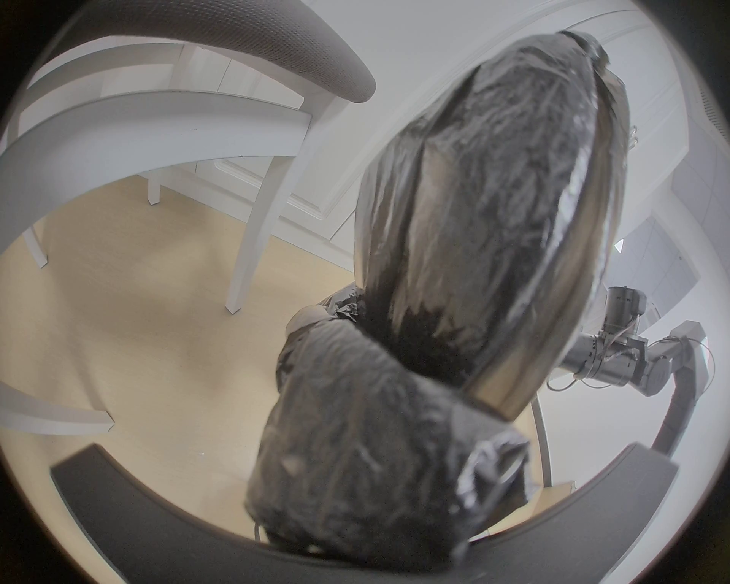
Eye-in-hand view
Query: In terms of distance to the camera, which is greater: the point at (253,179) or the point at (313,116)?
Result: the point at (253,179)
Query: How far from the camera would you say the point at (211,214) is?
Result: approx. 17 inches
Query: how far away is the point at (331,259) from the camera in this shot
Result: approx. 25 inches
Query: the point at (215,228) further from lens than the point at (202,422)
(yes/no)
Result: yes
